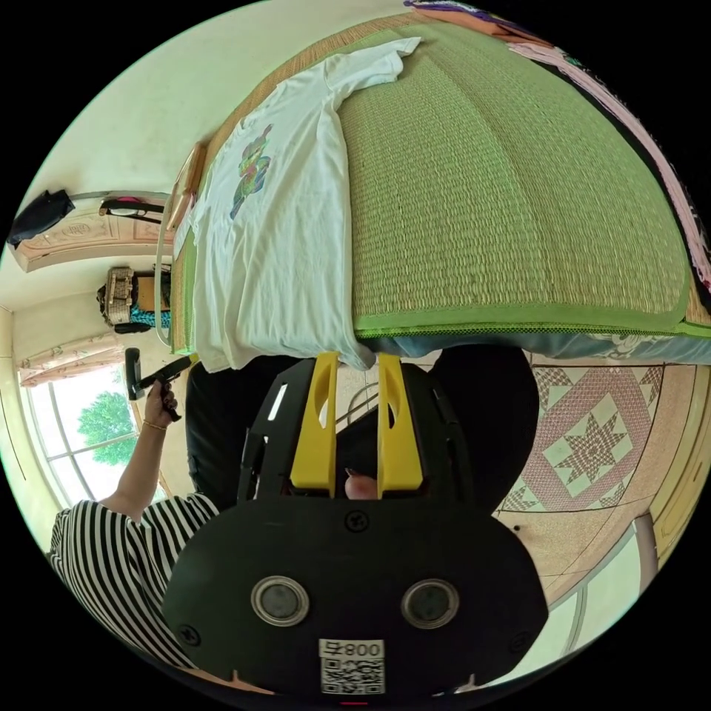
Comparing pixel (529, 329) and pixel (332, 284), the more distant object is pixel (332, 284).
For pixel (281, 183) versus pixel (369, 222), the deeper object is pixel (281, 183).
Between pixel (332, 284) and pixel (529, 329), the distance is 7.2 in.
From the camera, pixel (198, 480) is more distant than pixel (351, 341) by 5.7 in.
